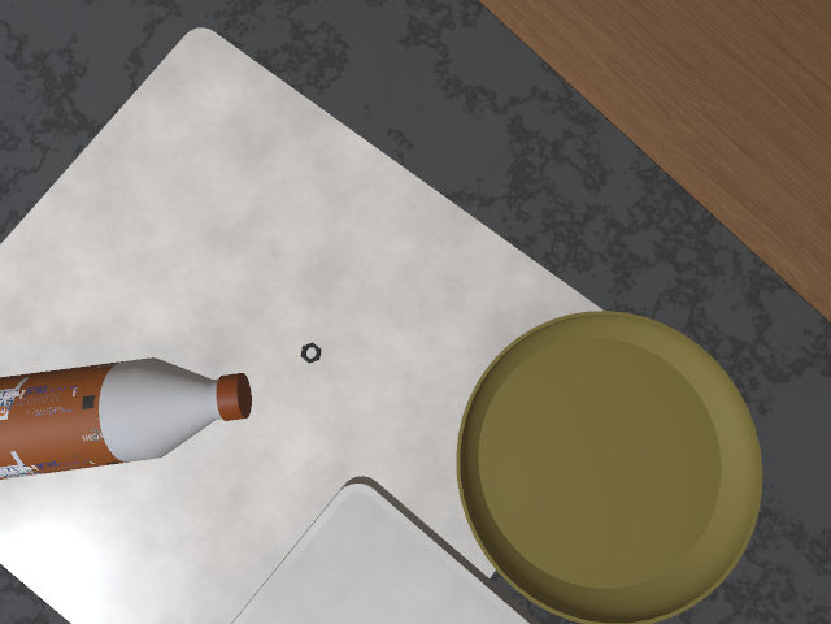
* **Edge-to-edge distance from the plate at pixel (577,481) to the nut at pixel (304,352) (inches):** 4.3
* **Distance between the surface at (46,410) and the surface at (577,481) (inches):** 13.4
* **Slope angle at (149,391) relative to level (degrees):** 33
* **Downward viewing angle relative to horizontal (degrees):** 82
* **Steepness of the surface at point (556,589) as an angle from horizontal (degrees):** 37
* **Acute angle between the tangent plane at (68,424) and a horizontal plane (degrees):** 6
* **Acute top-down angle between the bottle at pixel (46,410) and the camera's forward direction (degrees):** 79
